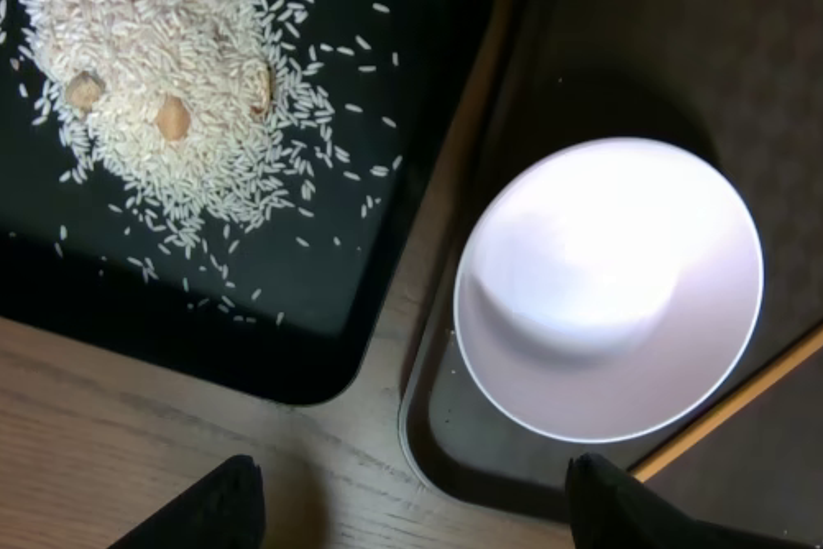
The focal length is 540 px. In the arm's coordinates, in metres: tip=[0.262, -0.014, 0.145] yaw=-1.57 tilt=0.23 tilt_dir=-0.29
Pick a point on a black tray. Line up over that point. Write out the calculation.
Black tray: at (0, 273)
Going straight down, the gripper lands at: (388, 294)
Gap right in the image: about -0.171 m
Gap up in the image: about 0.007 m
Image right, in the arm's axes = (cos(yaw), sin(yaw)) = (cos(-1.57), sin(-1.57)) = (0.001, -1.000)
Image up, in the arm's axes = (-sin(yaw), cos(yaw)) = (1.000, 0.001)
Move = gap right * image right + gap up * image up = -0.171 * (0.001, -1.000) + 0.007 * (1.000, 0.001) = (0.007, 0.171) m
Target = tip + move = (0.262, -0.014) + (0.007, 0.171) = (0.269, 0.157) m
Distance to move = sqrt(0.007^2 + 0.171^2) = 0.171 m
Lined up before the move (within 0.02 m)? 0.171 >= 0.02, so no
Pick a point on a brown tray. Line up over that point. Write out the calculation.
Brown tray: at (777, 84)
Going straight down, the gripper lands at: (388, 294)
Gap right in the image: about 0.169 m
Gap up in the image: about 0.091 m
Image right, in the arm's axes = (cos(yaw), sin(yaw)) = (cos(-1.57), sin(-1.57)) = (0.001, -1.000)
Image up, in the arm's axes = (-sin(yaw), cos(yaw)) = (1.000, 0.001)
Move = gap right * image right + gap up * image up = 0.169 * (0.001, -1.000) + 0.091 * (1.000, 0.001) = (0.091, -0.169) m
Target = tip + move = (0.262, -0.014) + (0.091, -0.169) = (0.353, -0.183) m
Distance to move = sqrt(0.091^2 + (-0.169)^2) = 0.192 m
Lined up before the move (within 0.02 m)? 0.192 >= 0.02, so no
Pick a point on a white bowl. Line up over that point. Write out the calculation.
White bowl: at (610, 276)
Going straight down, the gripper lands at: (388, 294)
Gap right in the image: about 0.101 m
Gap up in the image: about 0.007 m
Image right, in the arm's axes = (cos(yaw), sin(yaw)) = (cos(-1.57), sin(-1.57)) = (0.001, -1.000)
Image up, in the arm's axes = (-sin(yaw), cos(yaw)) = (1.000, 0.001)
Move = gap right * image right + gap up * image up = 0.101 * (0.001, -1.000) + 0.007 * (1.000, 0.001) = (0.007, -0.101) m
Target = tip + move = (0.262, -0.014) + (0.007, -0.101) = (0.269, -0.115) m
Distance to move = sqrt(0.007^2 + (-0.101)^2) = 0.101 m
Lined up before the move (within 0.02 m)? 0.101 >= 0.02, so no
